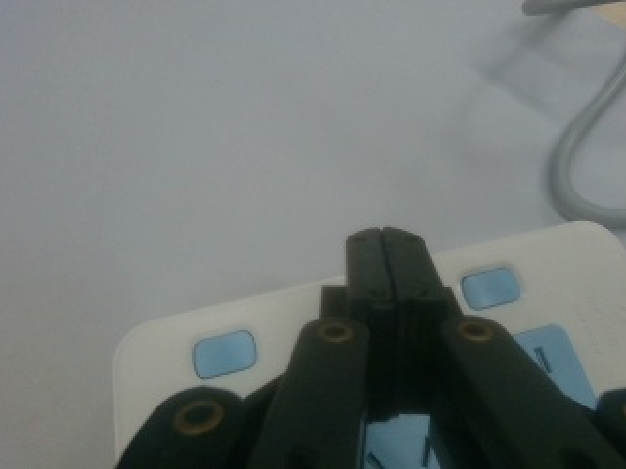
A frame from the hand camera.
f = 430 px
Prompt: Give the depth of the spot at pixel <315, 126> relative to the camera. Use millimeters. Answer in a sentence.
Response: The picture puts the spot at pixel <315, 126> at a depth of 195 millimeters.

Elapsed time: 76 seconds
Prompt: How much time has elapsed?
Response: 76 seconds

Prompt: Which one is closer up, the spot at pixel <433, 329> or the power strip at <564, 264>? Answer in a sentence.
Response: Between the spot at pixel <433, 329> and the power strip at <564, 264>, the one closer to the camera is the spot at pixel <433, 329>.

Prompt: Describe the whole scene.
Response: A black gripper with brass-coloured rings at its joints reaches in from the bottom of the view, its fingers closed together. Beneath it is a white, round-cornered object with light blue panels, resting on a plain grey-white surface. A grey cable curves along the right side.

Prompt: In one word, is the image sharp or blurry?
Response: Blurry

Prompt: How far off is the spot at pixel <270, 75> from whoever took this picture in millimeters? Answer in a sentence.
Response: The estimated depth of the spot at pixel <270, 75> from the camera is 209 millimeters.

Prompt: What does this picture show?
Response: A dark robot gripper is held over a white device with light blue parts on a pale surface, with a grey cable nearby.

